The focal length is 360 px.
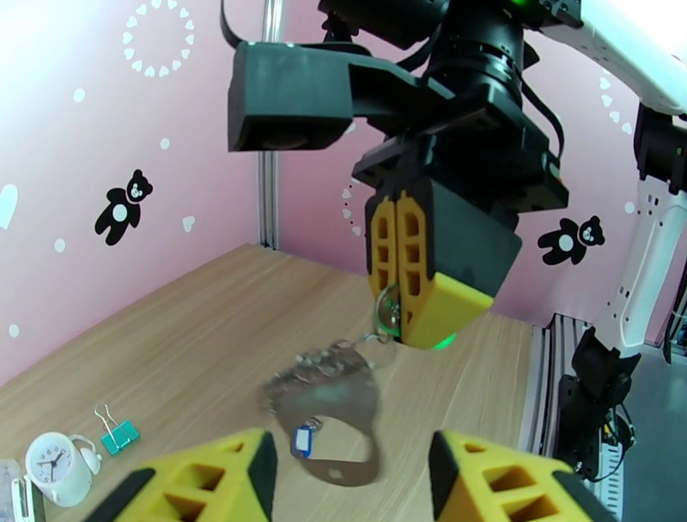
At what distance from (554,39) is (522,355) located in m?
0.497

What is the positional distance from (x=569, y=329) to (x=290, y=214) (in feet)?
2.320

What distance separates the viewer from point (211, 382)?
45.1 cm

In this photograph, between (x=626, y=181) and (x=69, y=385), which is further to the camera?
(x=626, y=181)

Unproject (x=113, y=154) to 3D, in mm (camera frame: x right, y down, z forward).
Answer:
(-428, -205, 504)

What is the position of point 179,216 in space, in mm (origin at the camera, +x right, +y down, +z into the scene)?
(-365, -110, 688)

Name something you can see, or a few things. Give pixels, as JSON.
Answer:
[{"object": "keyring", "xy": [331, 403]}]

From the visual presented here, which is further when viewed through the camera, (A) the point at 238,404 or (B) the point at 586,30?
(A) the point at 238,404

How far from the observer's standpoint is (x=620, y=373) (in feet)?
1.053

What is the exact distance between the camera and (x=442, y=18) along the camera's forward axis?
0.476 ft

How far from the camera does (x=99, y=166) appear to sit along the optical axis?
48.4 cm

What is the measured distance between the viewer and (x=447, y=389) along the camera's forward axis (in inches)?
18.30

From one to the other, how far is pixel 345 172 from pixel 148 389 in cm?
60.0

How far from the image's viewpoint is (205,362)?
48.6 cm

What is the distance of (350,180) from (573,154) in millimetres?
483

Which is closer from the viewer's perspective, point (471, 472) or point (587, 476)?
point (471, 472)

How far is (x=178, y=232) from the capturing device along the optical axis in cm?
69.3

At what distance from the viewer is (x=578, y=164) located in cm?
55.2
